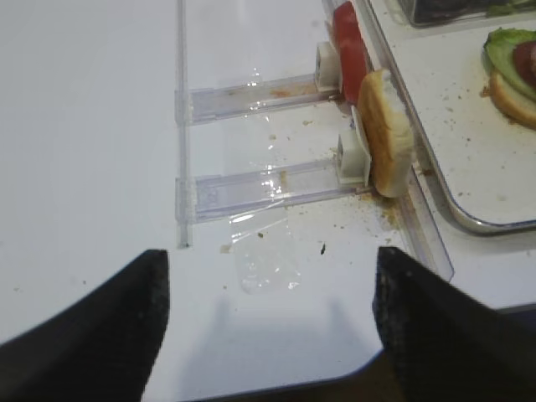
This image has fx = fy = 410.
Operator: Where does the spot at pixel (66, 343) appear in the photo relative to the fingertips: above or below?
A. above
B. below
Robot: B.
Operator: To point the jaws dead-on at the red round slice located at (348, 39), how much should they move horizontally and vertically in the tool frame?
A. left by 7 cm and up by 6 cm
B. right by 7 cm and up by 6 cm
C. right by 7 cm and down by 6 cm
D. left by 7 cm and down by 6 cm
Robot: B.
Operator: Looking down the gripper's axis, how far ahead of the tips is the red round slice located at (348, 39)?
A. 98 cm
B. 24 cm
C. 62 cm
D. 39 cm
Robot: B.
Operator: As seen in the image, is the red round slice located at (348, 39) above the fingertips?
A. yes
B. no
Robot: A.
